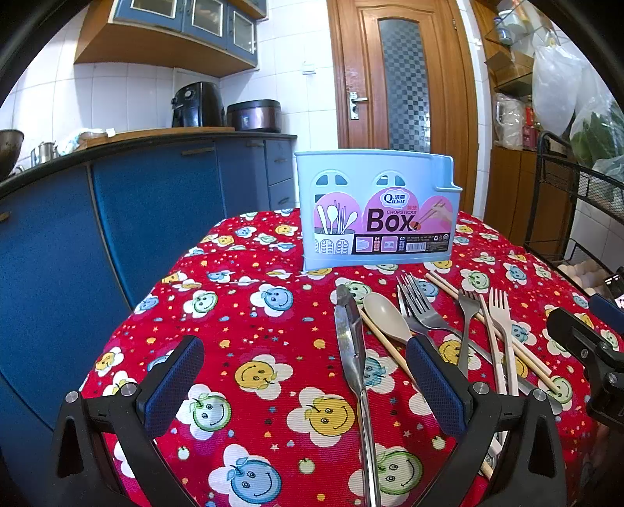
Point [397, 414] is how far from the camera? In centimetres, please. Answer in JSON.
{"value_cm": 11.6}
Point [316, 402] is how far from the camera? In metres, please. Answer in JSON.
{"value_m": 0.130}
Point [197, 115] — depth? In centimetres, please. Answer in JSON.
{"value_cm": 78.3}
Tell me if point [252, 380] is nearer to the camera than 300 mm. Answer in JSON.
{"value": true}
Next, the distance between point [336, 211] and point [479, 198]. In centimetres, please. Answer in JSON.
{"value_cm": 144.5}
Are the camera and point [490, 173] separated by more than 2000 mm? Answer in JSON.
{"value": false}
